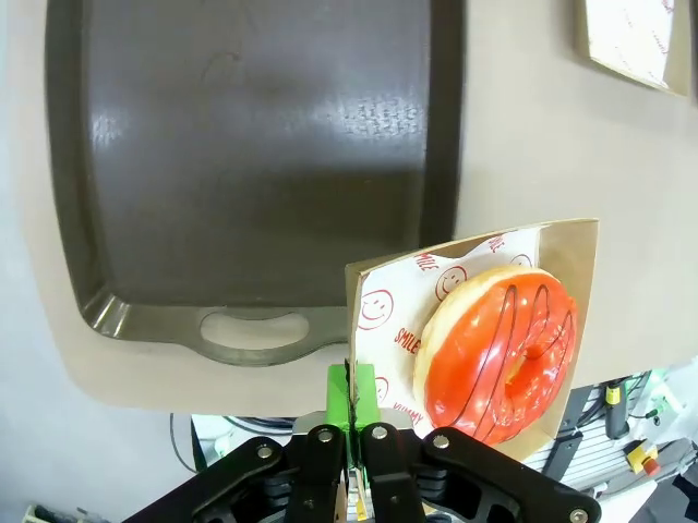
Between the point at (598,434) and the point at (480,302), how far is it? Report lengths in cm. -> 76.4
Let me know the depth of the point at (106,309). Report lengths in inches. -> 11.1
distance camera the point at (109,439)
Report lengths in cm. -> 139.0
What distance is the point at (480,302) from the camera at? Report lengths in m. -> 0.149
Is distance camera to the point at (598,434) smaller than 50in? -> yep
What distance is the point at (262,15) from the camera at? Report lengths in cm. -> 21.9
